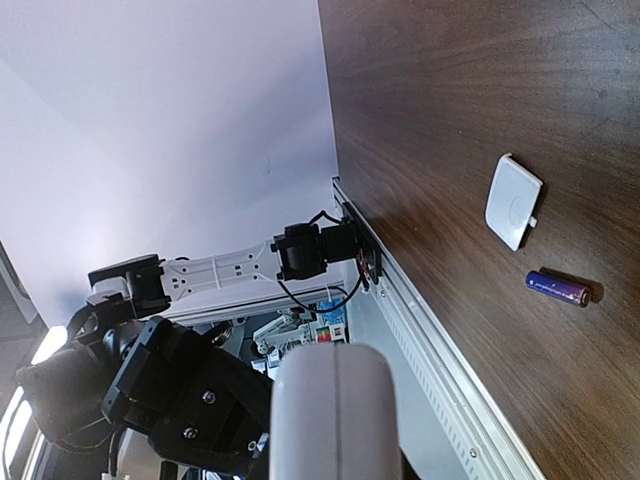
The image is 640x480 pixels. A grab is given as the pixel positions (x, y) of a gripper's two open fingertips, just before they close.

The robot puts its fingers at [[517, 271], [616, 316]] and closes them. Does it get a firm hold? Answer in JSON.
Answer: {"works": true}

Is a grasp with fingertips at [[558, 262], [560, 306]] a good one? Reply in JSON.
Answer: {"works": true}

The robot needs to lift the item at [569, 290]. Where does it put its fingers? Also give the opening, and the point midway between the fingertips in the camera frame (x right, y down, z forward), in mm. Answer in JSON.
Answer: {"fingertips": [[560, 313], [561, 256]], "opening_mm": 32, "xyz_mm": [122, 25, 145]}

